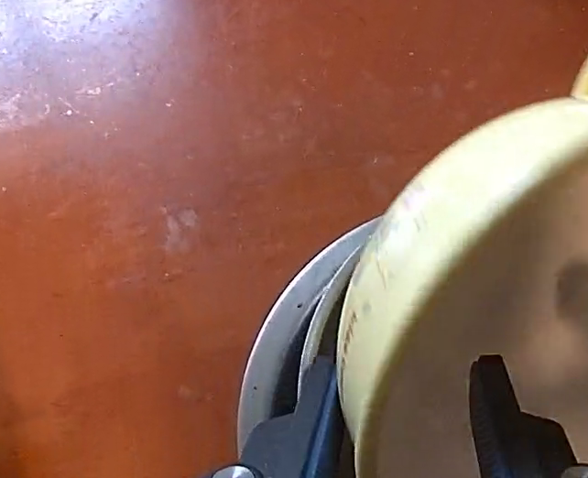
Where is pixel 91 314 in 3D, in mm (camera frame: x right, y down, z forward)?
(-76, 28, 198)

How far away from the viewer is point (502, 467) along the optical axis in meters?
0.078

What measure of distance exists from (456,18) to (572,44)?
6.8 cm

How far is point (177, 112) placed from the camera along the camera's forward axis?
238mm

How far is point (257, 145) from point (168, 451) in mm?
125

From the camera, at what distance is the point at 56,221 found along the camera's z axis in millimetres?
214

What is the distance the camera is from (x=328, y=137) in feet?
0.764

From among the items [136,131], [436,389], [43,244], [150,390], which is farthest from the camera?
[136,131]

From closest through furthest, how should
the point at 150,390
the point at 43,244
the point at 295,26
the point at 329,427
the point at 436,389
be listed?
the point at 329,427 → the point at 436,389 → the point at 150,390 → the point at 43,244 → the point at 295,26

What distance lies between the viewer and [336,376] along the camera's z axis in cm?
10.7

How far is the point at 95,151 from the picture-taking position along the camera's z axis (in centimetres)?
22.8

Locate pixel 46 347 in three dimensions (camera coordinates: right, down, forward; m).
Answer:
(-0.093, 0.039, 0.192)

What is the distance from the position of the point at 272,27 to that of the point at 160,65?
0.057 m

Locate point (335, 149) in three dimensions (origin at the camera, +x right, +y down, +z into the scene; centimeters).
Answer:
(1.7, -3.7, 23.0)

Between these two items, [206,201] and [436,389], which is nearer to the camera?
[436,389]

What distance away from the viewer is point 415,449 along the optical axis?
0.121 metres

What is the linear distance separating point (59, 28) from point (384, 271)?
0.799 feet

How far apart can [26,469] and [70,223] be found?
0.095 m

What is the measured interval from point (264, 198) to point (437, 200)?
13.3cm

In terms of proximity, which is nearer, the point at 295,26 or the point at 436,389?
the point at 436,389

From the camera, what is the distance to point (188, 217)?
216 mm

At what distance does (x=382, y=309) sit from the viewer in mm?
93

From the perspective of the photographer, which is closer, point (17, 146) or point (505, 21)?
point (17, 146)
